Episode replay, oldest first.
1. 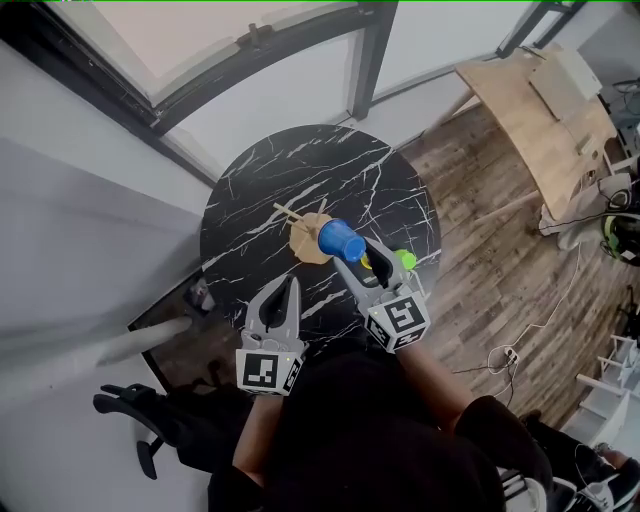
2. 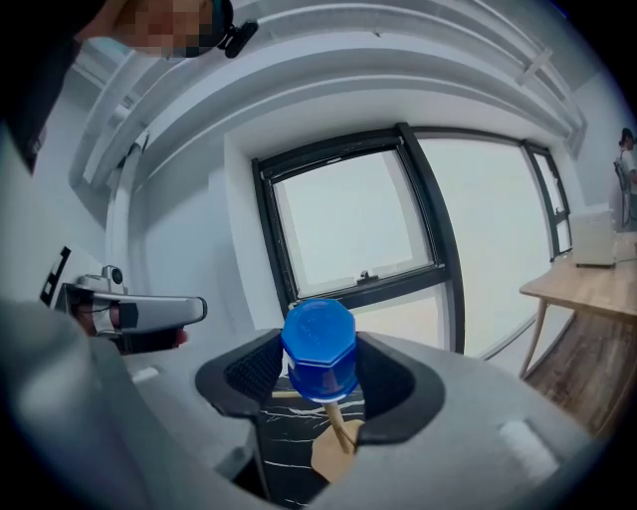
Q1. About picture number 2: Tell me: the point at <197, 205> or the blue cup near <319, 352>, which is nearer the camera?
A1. the blue cup near <319, 352>

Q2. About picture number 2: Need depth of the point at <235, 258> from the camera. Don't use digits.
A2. four hundred eighty-four millimetres

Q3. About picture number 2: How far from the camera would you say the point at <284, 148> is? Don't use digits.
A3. seven hundred sixty-four millimetres

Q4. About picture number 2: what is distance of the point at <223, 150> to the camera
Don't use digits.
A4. five hundred three millimetres

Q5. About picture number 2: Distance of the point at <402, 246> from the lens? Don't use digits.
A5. seven hundred seventy-eight millimetres

